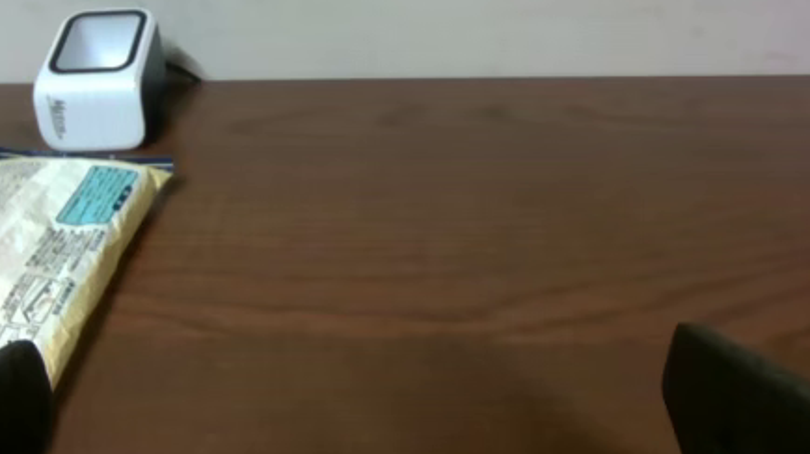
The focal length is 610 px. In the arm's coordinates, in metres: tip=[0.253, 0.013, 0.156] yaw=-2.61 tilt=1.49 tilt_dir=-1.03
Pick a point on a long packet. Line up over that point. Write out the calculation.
Long packet: pixel (8, 285)
Where the gripper would land: below the picture
Gap right in the picture: about -0.186 m
Gap up in the picture: about 0.181 m
Picture right, in the arm's axes = (cos(yaw), sin(yaw)) = (cos(-2.61), sin(-2.61)) = (-0.862, -0.507)
Picture up, in the arm's axes = (-sin(yaw), cos(yaw)) = (0.507, -0.862)
Move = gap right * picture right + gap up * picture up = -0.186 * (-0.862, -0.507) + 0.181 * (0.507, -0.862) = (0.252, -0.062) m
New position = tip + move = (0.253, 0.013) + (0.252, -0.062) = (0.505, -0.049) m
Distance to move = sqrt(0.252^2 + (-0.062)^2) = 0.260 m
Lined up already (within 0.02 m)? 0.260 >= 0.02, so no
